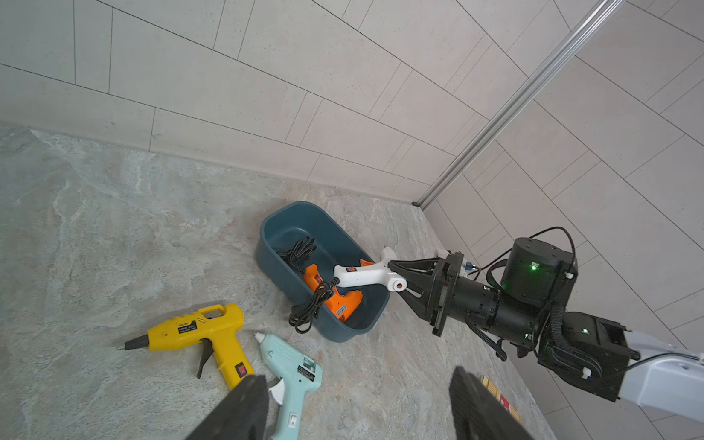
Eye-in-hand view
Prompt: Estimate how far pixel column 537, row 64 lies from the tabletop at pixel column 96, row 240 in the physical scene. Measure in cm. Digits only.
Response: 95.5

Prompt: Report the depth value at pixel column 166, row 220. Measure in cm. Digits only.
Response: 44.7

Prompt: camera distance: the orange glue gun at pixel column 340, row 302 less than the tabletop at pixel column 96, row 240?
Response: nope

Prompt: I need to know which of the white glue gun at pixel column 362, row 275 and pixel column 317, row 200 is farther from the camera.
Response: pixel column 317, row 200

Prompt: Say whether pixel column 166, row 263 sits closer to the lens than pixel column 667, row 405 does.
Response: nope

Prompt: What's the depth of the storage box at pixel column 273, row 262 in this frame? Measure in cm. Digits only.
Response: 45.7

Prompt: Need depth of pixel column 417, row 425 from the camera. Measure in cm. Digits only.
Response: 46.0

